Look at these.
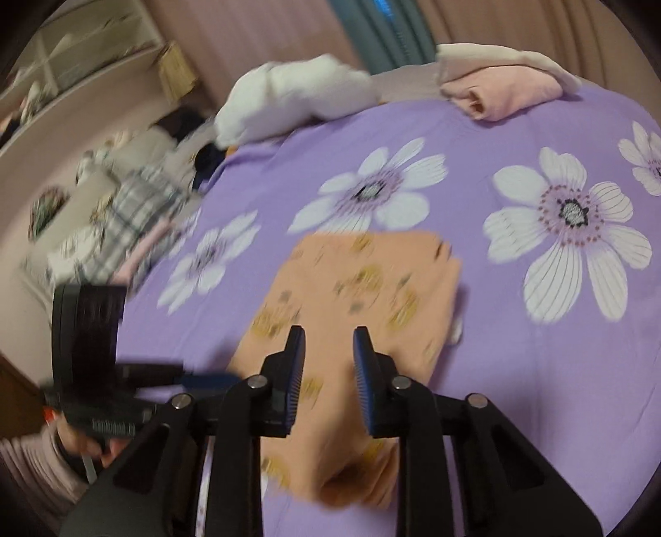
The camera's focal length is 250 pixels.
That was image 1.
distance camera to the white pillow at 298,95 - 44 centimetres.
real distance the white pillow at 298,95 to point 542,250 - 51 centimetres.
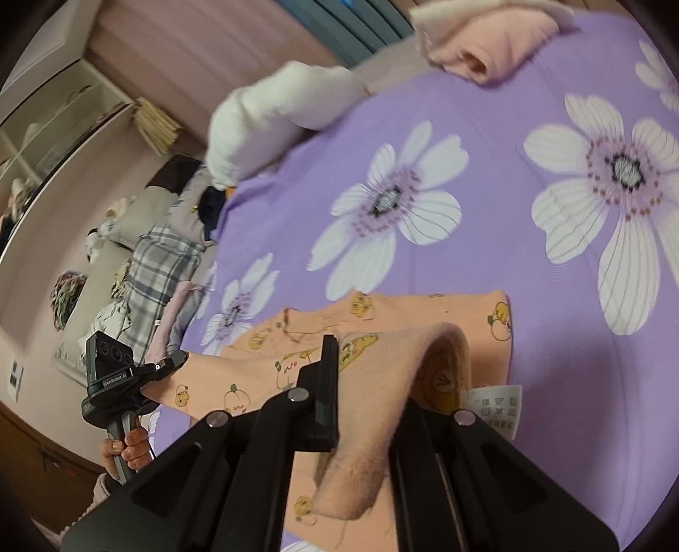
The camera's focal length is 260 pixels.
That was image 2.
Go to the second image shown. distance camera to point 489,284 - 17 centimetres.
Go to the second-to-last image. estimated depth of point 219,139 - 70 centimetres.
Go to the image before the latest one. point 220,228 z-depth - 54 centimetres.
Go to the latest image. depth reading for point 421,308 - 20 centimetres.
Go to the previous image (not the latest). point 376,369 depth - 9 centimetres.
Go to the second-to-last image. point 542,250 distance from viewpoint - 18 centimetres.
